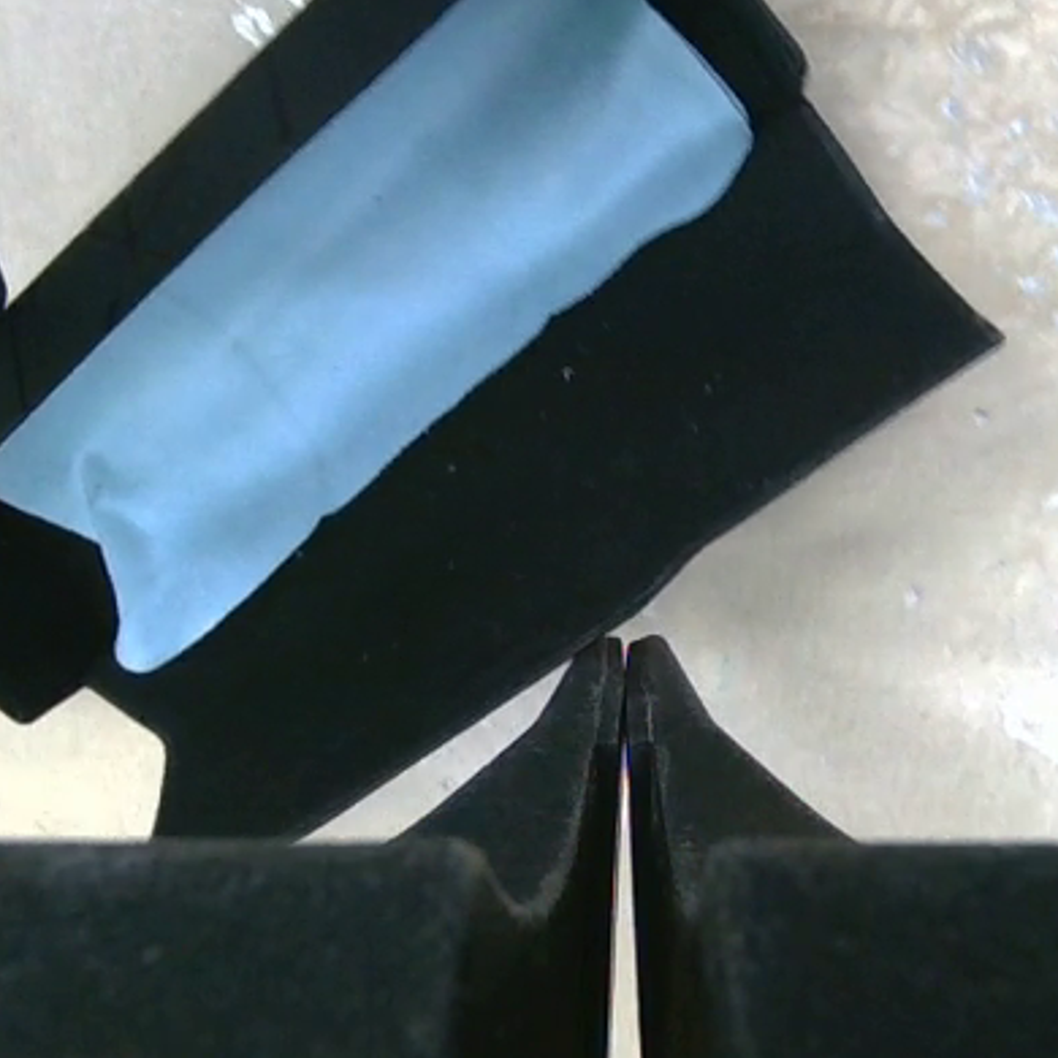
Query: How long is the light blue cloth at <546, 131> at its longest point, in cm? Return JSON.
Result: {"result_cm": 12.8}
Query: Can you estimate how wide the light blue cloth at <546, 131> actually is, in cm? Return JSON.
Result: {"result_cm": 4.3}
